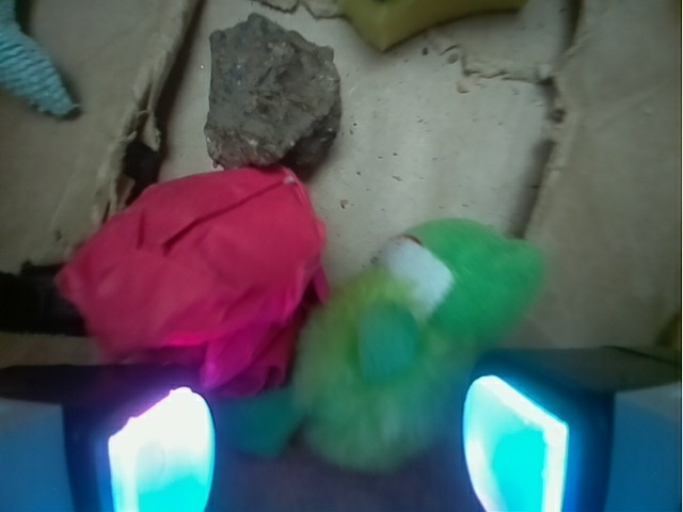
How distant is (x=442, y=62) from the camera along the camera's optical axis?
0.10 metres

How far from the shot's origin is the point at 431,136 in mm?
103

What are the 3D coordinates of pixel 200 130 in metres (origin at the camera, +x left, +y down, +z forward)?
(0.037, -0.038, 0.102)

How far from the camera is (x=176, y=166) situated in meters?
0.10

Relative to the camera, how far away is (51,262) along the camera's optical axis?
0.10m

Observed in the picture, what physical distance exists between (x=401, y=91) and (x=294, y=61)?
1.46 inches

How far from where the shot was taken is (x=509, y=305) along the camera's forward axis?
74mm

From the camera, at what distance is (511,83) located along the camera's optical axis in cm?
10.1

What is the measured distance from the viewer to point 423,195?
10.4 cm

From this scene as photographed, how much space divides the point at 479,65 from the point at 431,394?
93mm

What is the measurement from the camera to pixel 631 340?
0.10 m

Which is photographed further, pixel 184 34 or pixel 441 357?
pixel 184 34

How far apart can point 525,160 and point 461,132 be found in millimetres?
21

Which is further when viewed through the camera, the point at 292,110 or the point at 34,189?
the point at 34,189

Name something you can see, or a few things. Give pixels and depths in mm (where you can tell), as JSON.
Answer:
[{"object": "lime-green plush toy", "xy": [416, 331], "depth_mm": 72}, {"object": "red paper", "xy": [197, 277]}, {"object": "grey-brown rock", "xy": [272, 91], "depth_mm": 79}, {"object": "sponge", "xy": [427, 13]}, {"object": "teal cloth", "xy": [32, 64], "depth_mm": 85}]

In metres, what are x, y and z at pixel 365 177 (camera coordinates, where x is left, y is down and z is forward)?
(-0.012, -0.025, 0.104)

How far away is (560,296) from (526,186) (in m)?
0.03
